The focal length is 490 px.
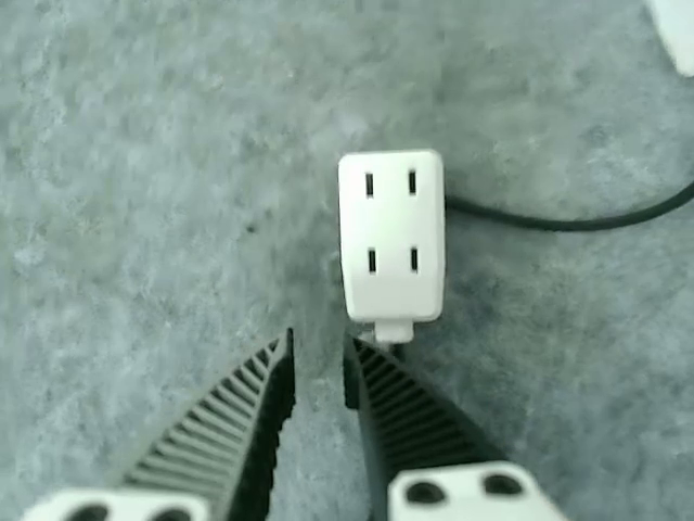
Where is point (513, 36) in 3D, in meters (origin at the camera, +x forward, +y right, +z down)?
(0.168, 0.057, -0.077)

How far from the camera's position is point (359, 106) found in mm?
166

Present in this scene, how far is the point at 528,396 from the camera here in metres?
0.155

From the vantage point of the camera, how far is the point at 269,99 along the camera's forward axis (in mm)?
167

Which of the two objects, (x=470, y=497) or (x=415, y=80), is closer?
(x=470, y=497)

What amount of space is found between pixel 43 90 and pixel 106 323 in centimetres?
8.4

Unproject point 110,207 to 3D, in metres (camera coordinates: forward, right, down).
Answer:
(0.164, -0.078, -0.018)

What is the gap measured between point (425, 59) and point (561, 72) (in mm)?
46

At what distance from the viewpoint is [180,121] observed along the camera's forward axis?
0.546ft

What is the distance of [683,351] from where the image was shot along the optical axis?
0.155 m

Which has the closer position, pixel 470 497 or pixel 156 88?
pixel 470 497

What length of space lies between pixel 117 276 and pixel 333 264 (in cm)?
7.1

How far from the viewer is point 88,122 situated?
0.167m

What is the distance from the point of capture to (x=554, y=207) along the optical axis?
0.528 ft

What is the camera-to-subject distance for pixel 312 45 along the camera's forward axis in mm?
169

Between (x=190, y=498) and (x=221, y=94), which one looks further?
(x=221, y=94)

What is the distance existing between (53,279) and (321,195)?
92 millimetres

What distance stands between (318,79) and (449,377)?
0.354ft

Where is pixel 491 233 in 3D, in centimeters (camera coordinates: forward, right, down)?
(16.0, 4.8, -0.9)

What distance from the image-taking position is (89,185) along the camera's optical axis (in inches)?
6.48

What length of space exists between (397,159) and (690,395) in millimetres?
119
